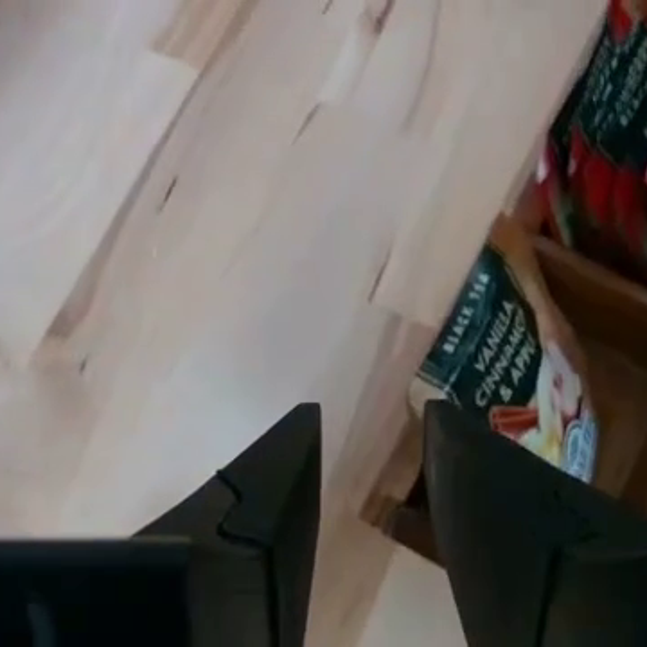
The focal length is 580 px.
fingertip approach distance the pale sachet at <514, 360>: 25 mm.
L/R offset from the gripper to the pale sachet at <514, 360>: 33 mm right.
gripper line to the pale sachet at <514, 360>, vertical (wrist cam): 4 mm up.
